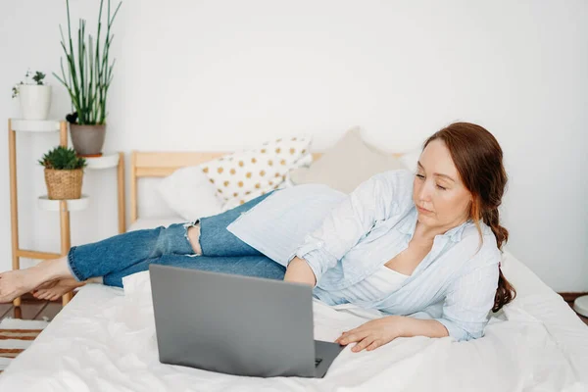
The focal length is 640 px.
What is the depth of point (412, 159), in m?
2.972
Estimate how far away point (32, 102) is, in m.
2.787
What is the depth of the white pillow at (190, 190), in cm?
283.0
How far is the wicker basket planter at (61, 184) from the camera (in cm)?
273.6
